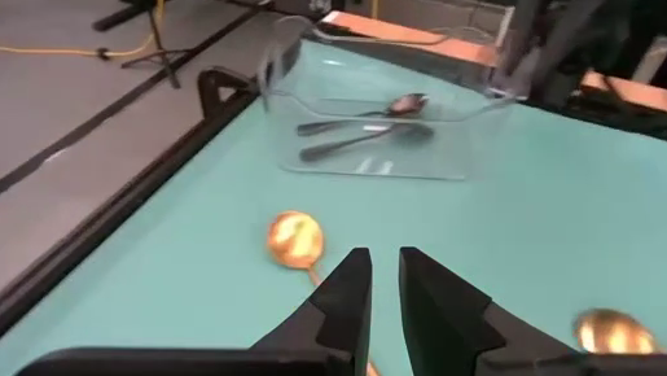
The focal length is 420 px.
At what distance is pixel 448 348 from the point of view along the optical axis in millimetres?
68

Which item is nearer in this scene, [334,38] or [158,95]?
[334,38]

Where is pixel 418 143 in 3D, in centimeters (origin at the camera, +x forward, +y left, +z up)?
(51.4, -10.5, 5.5)

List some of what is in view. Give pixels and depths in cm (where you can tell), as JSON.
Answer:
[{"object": "copper spoon bowl", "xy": [294, 235], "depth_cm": 37.9}, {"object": "clear tray", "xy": [377, 96]}]

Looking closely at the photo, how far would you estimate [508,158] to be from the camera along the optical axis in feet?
1.656

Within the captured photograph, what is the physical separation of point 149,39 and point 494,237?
8.997 ft

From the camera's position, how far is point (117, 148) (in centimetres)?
187.0

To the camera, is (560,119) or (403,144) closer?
(403,144)

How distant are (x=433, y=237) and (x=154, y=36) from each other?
2.696 metres

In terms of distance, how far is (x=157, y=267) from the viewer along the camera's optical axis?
0.381 meters

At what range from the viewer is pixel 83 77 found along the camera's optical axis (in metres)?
2.277

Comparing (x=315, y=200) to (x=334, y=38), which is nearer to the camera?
(x=315, y=200)

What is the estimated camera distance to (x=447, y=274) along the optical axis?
0.087 m

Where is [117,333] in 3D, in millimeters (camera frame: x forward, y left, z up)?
(336, 173, -117)

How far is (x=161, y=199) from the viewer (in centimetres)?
44.0

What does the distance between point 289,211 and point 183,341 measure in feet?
0.521

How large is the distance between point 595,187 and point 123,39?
282.9cm

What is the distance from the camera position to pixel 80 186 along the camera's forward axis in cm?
169.7
